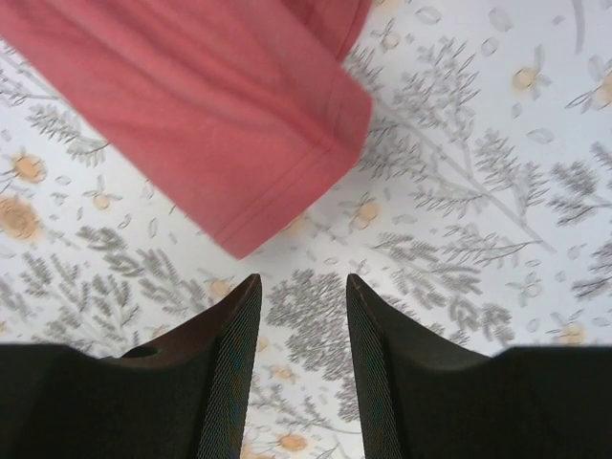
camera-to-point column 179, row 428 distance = 6.0 centimetres
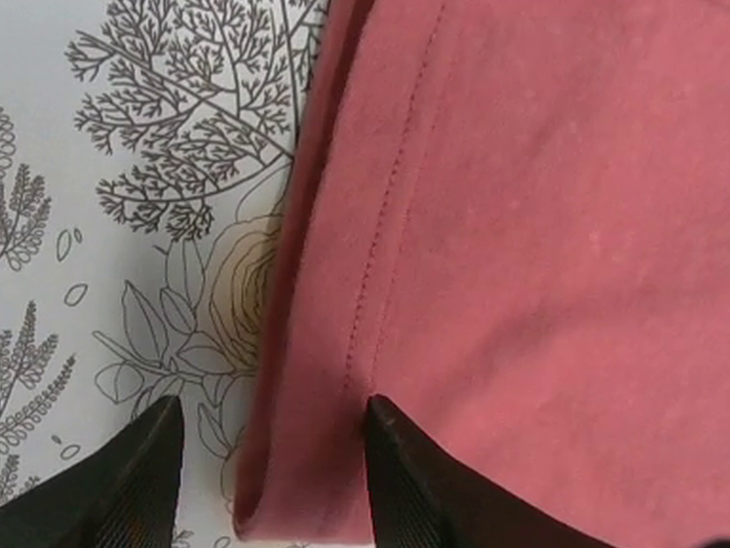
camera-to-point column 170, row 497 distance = 12.4 centimetres
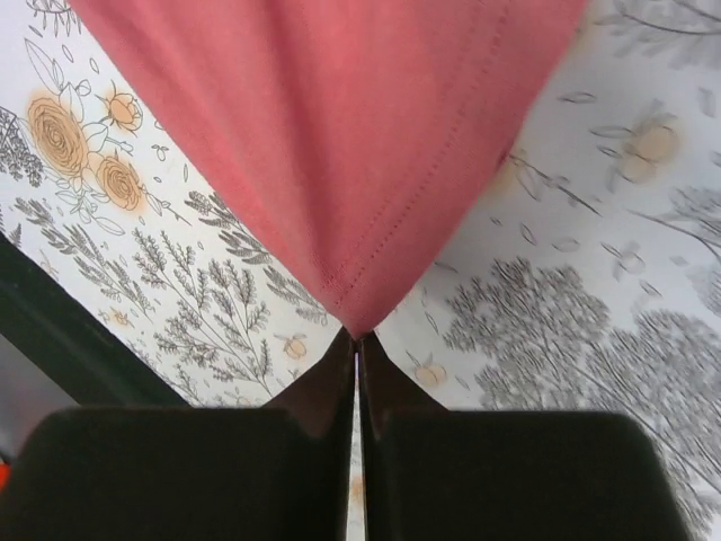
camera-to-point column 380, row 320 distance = 15.1 centimetres
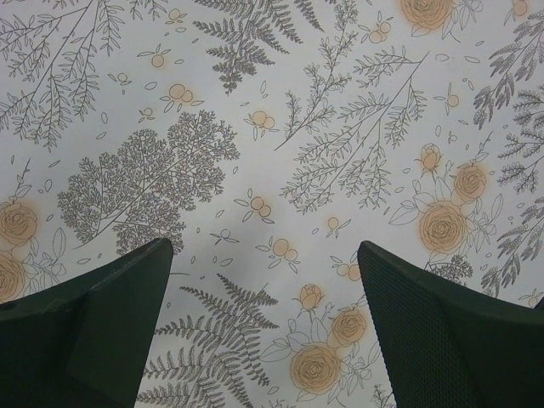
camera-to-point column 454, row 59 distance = 25.1 centimetres
